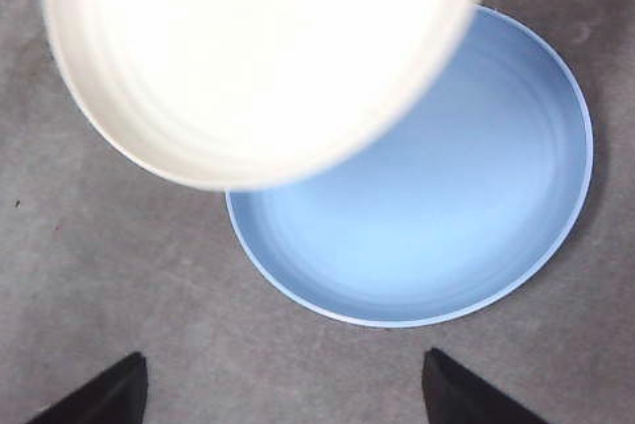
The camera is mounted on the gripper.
Input: Mirror this picture across its vertical midline: is the blue plate located at x=415, y=233 now right or left of centre?
Output: left
Input: Would turning the camera to the left make the blue plate located at x=415, y=233 drift toward the edge of the frame?
Output: yes
